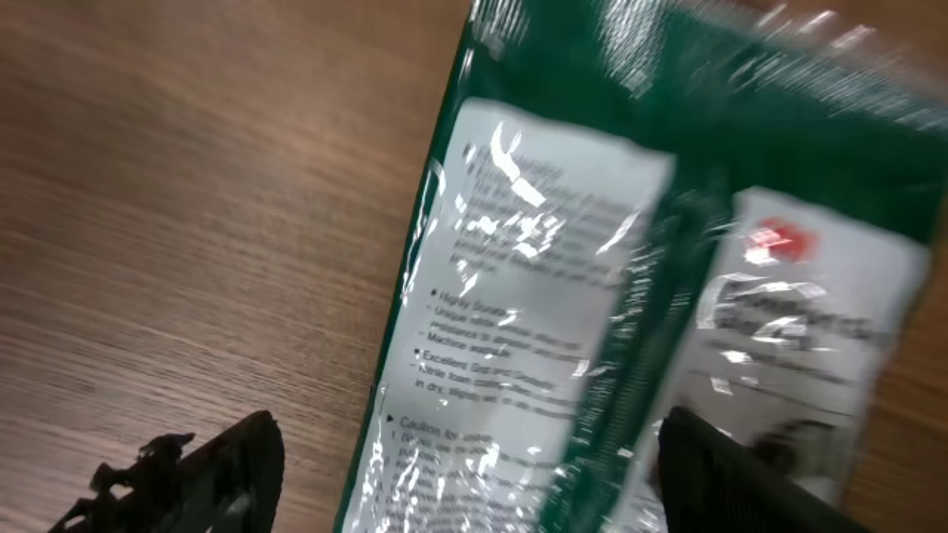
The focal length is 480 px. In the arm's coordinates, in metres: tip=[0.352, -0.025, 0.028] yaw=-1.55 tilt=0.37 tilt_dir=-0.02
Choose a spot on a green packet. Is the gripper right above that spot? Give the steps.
Green packet: pixel (679, 191)
Spot straight below the gripper: (471, 391)
Gap right in the picture ≈ 0.052 m
Gap up in the picture ≈ 0.051 m
Picture right, in the arm's axes = (cos(yaw), sin(yaw)) = (cos(-1.55), sin(-1.55)) = (0.021, -1.000)
Picture up, in the arm's axes = (-sin(yaw), cos(yaw)) = (1.000, 0.021)
Move = gap right × picture right + gap up × picture up = 0.052 × (0.021, -1.000) + 0.051 × (1.000, 0.021) = (0.052, -0.051) m
New position = tip + move = (0.352, -0.025) + (0.052, -0.051) = (0.404, -0.076) m
Length of the move = √(0.052² + (-0.051)²) = 0.073 m
Lined up (within 0.02 m)? 0.073 ≥ 0.02, so no
